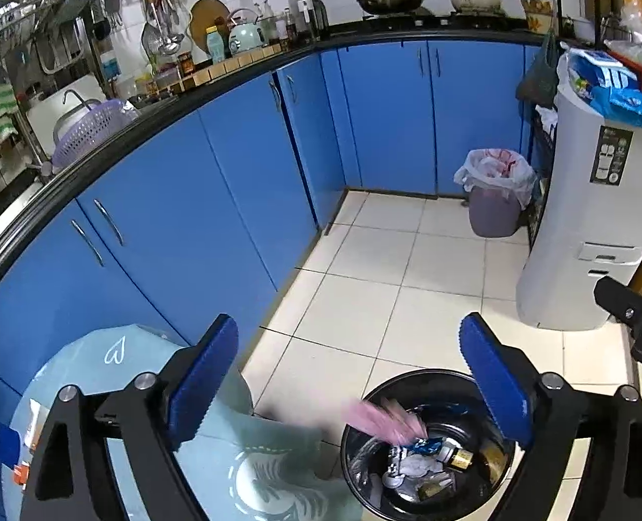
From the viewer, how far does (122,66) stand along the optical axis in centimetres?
81.3

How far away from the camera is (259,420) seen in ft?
0.980

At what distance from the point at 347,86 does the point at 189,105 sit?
768 mm

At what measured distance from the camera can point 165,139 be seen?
1.943 feet

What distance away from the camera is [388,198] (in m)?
1.473

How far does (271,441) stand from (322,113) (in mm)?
1215

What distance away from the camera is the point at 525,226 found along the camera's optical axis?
1119 mm

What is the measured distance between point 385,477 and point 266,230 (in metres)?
0.801

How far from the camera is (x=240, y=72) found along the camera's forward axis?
742 millimetres

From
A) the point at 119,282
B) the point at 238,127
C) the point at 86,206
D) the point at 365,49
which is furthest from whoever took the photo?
the point at 365,49

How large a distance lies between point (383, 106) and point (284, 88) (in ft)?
1.500

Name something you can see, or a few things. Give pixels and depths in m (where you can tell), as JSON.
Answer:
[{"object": "lilac colander", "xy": [85, 131]}, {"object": "pale green kettle", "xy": [245, 35], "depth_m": 1.077}]

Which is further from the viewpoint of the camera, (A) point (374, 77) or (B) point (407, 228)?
(B) point (407, 228)

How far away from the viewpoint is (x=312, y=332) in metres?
1.028

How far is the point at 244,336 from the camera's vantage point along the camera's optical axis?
978 mm

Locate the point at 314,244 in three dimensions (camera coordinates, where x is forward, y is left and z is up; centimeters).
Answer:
(134.2, 2.7, 6.8)

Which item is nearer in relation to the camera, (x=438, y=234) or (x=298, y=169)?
(x=298, y=169)

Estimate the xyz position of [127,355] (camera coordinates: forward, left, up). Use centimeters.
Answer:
(34.1, 26.2, -13.0)
